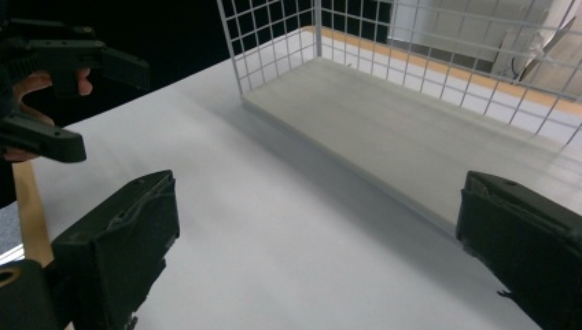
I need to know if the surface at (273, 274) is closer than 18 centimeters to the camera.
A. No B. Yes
A.
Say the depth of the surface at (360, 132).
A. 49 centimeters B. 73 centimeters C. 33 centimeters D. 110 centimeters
C.
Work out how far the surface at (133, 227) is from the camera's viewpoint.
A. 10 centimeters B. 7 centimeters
B.
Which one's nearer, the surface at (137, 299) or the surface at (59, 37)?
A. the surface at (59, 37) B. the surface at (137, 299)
B.
